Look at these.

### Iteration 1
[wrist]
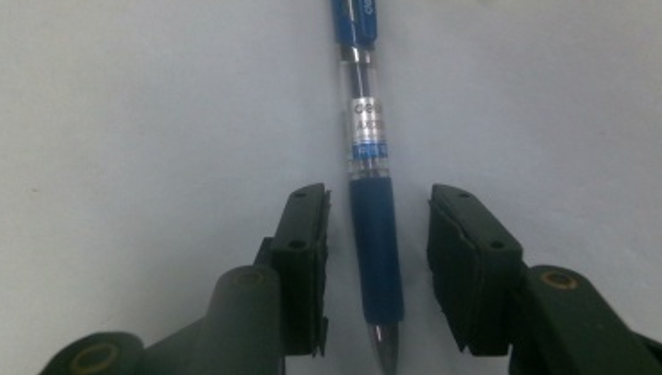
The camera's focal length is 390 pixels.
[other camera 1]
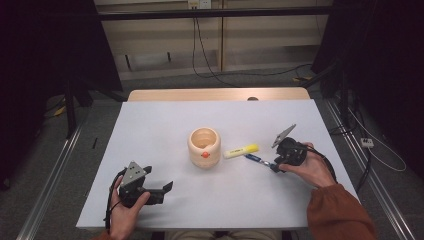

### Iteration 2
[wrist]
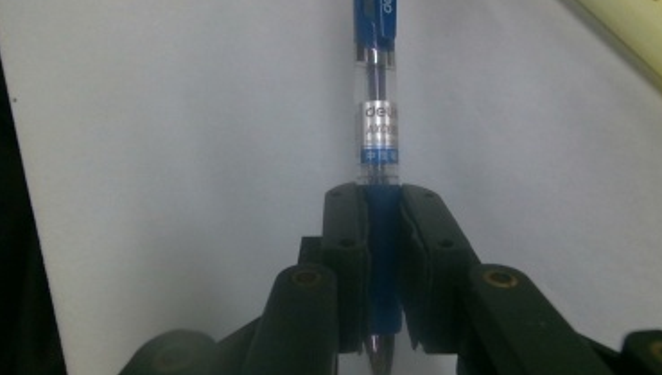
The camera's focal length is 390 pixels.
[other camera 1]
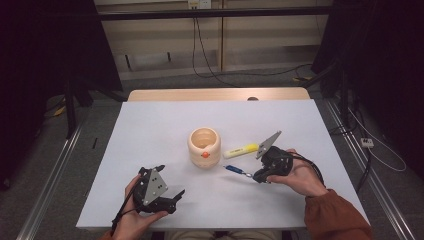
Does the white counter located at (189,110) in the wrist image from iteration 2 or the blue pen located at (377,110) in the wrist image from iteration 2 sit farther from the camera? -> The white counter.
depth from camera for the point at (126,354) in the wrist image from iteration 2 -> 0.146 meters.
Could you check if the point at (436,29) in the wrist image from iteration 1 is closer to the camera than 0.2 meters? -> Yes.
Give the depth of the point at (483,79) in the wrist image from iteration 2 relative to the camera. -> 0.143 meters.
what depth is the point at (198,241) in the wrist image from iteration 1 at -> 0.116 meters.
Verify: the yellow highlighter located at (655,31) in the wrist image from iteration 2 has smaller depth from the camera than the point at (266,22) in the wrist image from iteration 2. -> Yes.
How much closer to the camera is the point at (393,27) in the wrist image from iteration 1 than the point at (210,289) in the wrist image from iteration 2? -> 0.027 meters.
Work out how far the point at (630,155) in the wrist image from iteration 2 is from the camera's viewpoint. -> 0.131 meters.
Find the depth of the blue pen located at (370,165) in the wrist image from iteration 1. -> 0.105 meters.
